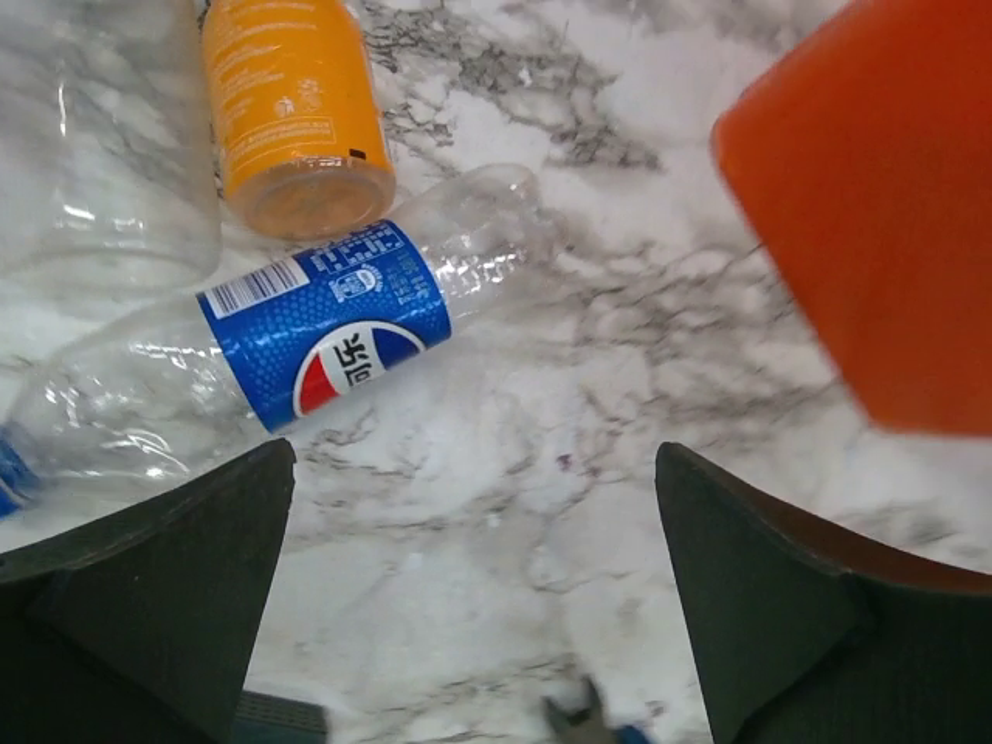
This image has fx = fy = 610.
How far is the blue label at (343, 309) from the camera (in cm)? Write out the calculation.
Actual size ≈ 7.5 cm
Endpoints: (231, 365), (427, 268)
Size in pixels = sqrt((427 - 231)^2 + (365 - 268)^2) = 219 px
Distance = focal length * actual size / size in pixels = 610 * 7.5 / 219 = 20.9 cm
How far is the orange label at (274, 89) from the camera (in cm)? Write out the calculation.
Actual size ≈ 5.7 cm
Endpoints: (212, 98), (370, 77)
Size in pixels = sqrt((370 - 212)^2 + (98 - 77)^2) = 159 px
Distance = focal length * actual size / size in pixels = 610 * 5.7 / 159 = 21.9 cm
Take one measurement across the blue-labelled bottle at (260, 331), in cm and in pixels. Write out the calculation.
Actual size ≈ 5.3 cm
Endpoints: (236, 280), (301, 417)
Size in pixels = sqrt((301 - 236)^2 + (417 - 280)^2) = 152 px
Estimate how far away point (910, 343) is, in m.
0.31
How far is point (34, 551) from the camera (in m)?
0.08
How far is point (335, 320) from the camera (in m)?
0.21
